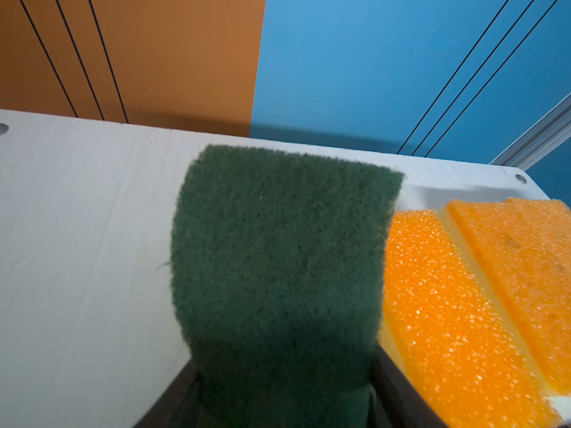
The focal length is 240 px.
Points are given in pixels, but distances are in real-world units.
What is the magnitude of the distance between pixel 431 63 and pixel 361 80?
0.112 meters

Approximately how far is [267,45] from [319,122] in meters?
0.152

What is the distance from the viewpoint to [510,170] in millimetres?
273

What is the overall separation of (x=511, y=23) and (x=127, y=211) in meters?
0.534

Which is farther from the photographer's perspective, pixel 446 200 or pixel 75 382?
pixel 446 200

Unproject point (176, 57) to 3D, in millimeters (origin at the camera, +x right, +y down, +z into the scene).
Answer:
(-153, -206, 338)

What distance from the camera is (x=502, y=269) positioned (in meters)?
0.152

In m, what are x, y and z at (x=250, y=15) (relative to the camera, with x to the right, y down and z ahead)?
(-0.045, -0.240, 0.306)

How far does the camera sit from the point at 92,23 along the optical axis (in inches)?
11.83

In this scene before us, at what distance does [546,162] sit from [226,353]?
72.4 cm

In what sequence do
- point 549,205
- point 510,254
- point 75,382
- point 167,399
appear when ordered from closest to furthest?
point 167,399 → point 75,382 → point 510,254 → point 549,205

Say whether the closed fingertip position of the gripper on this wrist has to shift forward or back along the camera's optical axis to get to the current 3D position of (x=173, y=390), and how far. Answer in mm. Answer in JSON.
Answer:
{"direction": "back", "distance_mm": 28}

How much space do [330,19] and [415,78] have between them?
175 mm

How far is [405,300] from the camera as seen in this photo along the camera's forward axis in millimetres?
126

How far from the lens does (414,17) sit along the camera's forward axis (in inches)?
12.75

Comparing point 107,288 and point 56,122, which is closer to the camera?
point 107,288

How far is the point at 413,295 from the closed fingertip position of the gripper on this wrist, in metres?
0.075

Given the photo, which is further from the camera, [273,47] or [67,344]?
[273,47]

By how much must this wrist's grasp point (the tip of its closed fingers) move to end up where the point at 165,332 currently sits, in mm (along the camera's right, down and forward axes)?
(-56, 2, 18)

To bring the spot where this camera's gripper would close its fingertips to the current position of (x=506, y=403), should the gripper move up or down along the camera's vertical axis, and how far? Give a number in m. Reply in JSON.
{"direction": "down", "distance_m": 0.031}

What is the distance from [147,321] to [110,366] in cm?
1.9

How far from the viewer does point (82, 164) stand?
0.152m

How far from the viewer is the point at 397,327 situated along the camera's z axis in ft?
0.386

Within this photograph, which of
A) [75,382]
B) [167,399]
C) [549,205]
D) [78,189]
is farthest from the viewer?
[549,205]

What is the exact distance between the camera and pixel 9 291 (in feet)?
0.357

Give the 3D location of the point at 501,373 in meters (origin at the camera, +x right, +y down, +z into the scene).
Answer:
(0.104, 0.072, 0.115)

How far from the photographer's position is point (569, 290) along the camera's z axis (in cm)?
15.5
